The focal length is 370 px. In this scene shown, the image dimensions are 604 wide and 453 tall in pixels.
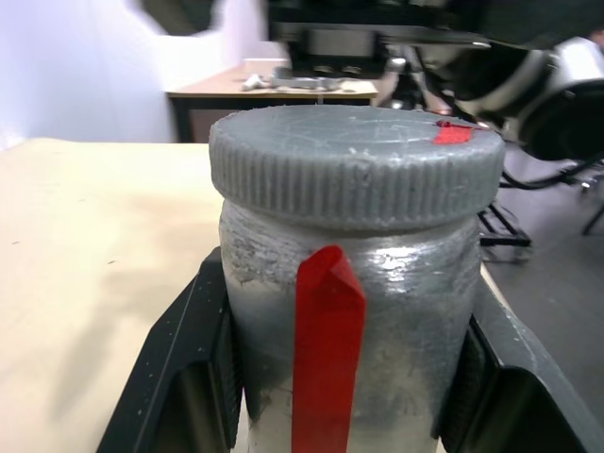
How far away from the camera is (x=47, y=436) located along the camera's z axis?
212mm

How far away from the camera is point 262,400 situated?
67 mm

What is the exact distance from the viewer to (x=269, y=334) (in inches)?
2.40

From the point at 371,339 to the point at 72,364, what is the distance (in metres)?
0.275

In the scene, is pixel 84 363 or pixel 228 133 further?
pixel 84 363

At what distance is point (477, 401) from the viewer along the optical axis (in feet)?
0.198

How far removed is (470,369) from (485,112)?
243 mm

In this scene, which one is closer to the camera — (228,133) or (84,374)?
(228,133)

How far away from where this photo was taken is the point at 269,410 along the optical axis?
0.067m

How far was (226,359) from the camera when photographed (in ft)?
0.210

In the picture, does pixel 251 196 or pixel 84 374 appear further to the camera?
pixel 84 374

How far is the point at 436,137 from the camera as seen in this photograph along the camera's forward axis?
6.1cm

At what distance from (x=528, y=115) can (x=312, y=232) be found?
25.4cm

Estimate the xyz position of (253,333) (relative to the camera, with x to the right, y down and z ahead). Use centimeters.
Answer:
(-0.8, 1.8, 6.3)

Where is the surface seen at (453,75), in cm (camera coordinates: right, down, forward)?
(9.9, -10.0, 24.3)

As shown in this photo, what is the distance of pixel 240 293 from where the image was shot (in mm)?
62

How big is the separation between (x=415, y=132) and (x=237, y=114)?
33mm

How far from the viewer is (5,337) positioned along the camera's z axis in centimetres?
27.9

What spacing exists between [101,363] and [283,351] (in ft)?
0.823

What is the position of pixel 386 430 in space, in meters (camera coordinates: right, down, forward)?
(0.014, 0.034, 0.062)

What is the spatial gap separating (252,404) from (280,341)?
0.019 m
